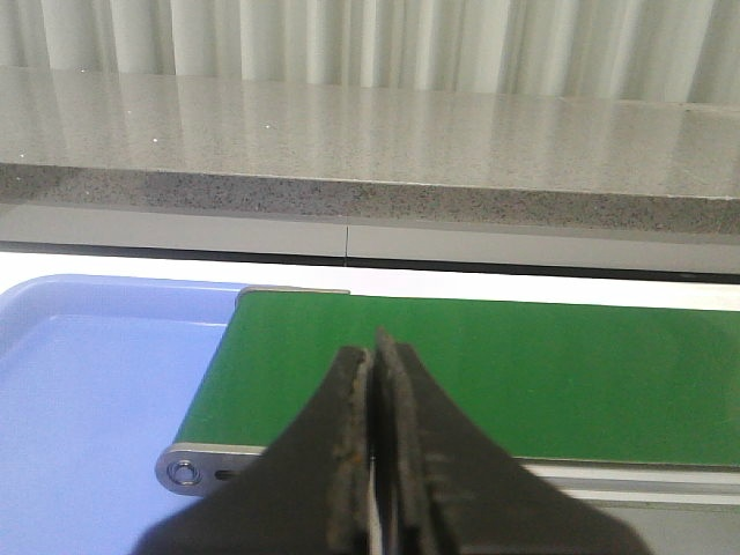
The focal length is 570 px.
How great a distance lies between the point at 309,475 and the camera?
0.230 ft

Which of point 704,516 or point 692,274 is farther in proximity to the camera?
point 692,274

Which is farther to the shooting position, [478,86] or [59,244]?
[478,86]

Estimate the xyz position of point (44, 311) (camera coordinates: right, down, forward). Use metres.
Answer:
(-0.267, 0.049, 0.467)

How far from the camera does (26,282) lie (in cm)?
46.4

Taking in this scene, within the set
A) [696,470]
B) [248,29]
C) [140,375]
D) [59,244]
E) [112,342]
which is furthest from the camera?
[248,29]

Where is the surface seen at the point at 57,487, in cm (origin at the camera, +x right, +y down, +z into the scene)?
(-17.6, 13.2, 32.0)

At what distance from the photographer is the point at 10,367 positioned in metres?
0.412

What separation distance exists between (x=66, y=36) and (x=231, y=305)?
830mm

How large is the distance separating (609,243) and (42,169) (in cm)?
56.7

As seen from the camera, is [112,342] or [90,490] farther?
[112,342]

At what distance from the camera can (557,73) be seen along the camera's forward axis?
1033 mm

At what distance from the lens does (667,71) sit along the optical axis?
102.4cm

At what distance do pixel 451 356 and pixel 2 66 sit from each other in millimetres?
1097

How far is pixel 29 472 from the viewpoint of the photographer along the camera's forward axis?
0.328 m

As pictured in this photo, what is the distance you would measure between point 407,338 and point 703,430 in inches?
6.45

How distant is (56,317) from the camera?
1.546 feet

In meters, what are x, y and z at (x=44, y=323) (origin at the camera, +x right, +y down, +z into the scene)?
(-0.265, 0.058, 0.465)

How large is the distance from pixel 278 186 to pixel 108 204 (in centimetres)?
17.3

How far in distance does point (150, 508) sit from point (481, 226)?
38.7cm

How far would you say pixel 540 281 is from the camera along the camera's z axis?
58.4 cm

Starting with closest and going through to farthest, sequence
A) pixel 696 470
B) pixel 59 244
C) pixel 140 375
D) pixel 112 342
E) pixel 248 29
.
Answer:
pixel 696 470 < pixel 140 375 < pixel 112 342 < pixel 59 244 < pixel 248 29

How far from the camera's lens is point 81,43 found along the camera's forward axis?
1037mm
